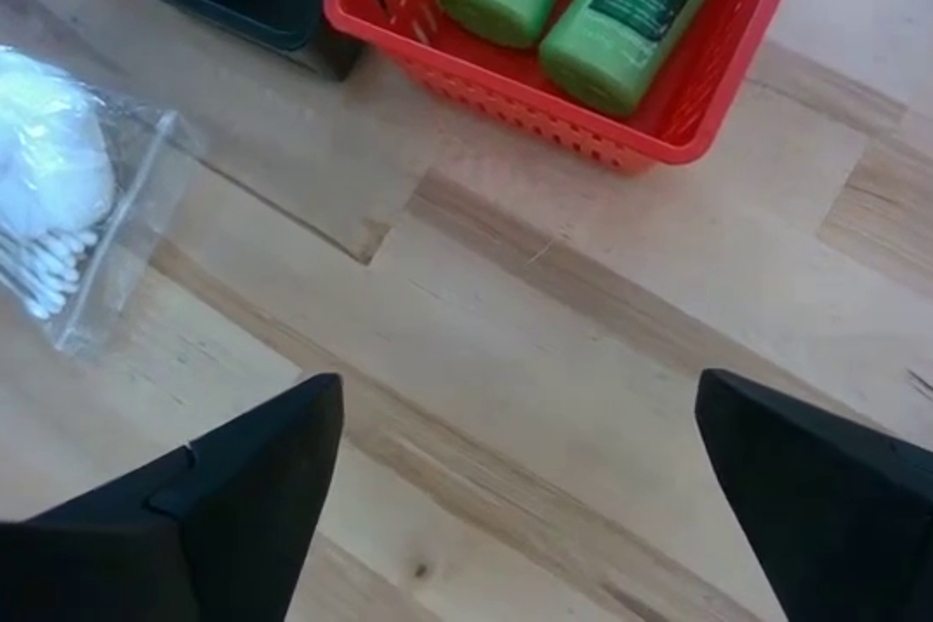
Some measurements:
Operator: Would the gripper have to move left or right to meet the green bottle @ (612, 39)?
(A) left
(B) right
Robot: B
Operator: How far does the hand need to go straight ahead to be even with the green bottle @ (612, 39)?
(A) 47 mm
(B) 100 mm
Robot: B
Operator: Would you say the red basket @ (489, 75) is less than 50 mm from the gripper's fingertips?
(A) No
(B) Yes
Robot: A
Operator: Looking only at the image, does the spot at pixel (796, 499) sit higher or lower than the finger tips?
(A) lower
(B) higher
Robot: A
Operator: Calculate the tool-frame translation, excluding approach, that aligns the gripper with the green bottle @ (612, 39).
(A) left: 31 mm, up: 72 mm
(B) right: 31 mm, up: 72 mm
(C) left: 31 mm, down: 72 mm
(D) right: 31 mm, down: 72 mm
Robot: B
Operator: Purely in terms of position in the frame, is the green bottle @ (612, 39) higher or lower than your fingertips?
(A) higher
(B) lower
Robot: A
